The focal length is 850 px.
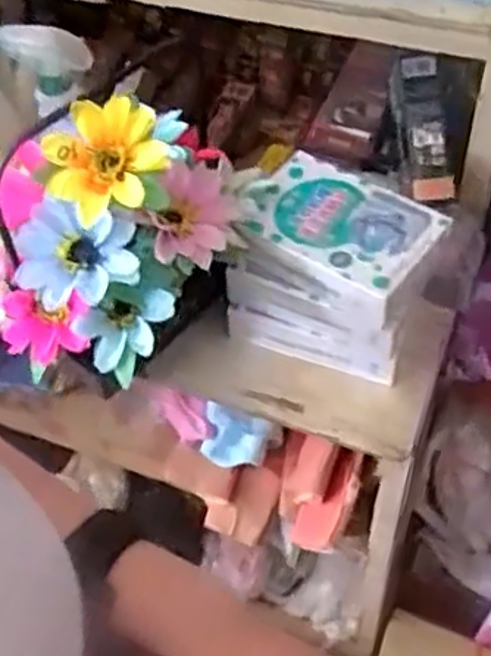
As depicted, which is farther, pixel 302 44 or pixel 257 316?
pixel 302 44

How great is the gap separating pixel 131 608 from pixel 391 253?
0.431m

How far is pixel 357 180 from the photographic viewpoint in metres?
0.785

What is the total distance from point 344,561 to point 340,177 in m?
0.493

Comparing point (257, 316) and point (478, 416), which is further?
point (478, 416)

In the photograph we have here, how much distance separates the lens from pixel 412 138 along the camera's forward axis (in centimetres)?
78.8

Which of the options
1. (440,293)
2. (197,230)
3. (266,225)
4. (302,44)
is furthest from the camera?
(302,44)

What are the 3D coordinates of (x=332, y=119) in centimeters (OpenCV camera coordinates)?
(8.6, -20.6, 83.9)

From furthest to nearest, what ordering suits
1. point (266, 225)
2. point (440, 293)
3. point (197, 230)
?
point (440, 293), point (266, 225), point (197, 230)

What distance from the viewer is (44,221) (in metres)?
0.690

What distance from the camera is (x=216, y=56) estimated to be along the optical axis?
99.5 cm

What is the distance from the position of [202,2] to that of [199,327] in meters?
0.309

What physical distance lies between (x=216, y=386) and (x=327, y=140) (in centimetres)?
27.1

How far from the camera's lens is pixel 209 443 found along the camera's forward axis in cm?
107.9

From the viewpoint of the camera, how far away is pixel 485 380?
3.051ft

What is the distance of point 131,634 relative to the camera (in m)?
0.394

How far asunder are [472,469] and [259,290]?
0.411m

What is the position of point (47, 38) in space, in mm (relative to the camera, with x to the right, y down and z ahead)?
(-178, -261, 741)

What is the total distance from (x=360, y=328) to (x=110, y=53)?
469 mm

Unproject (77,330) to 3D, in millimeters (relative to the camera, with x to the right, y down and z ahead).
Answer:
(-140, 2, 698)

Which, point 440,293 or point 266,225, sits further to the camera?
point 440,293

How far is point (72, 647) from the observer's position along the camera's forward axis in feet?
0.883

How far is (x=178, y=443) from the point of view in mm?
1101
